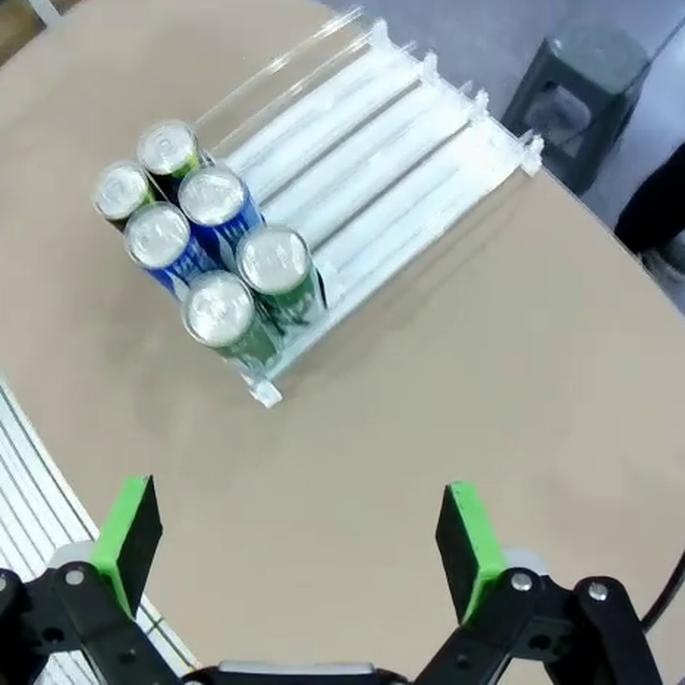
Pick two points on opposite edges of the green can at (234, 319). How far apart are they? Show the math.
Real span ≈ 4.6 cm
Endpoints: (207, 347), (254, 300)
Span in pixels = √((254 - 207)² + (347 - 300)²) = 66 px
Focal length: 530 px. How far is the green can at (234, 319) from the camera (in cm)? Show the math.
Distance from the camera = focal length · real span / span in pixels = 530 · 4.6 / 66 = 36.9 cm
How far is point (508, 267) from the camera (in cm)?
48.4
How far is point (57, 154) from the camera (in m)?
0.60
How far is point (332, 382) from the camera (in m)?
0.49
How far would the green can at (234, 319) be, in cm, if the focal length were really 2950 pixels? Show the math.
Distance from the camera = focal length · real span / span in pixels = 2950 · 4.6 / 66 = 205.6 cm
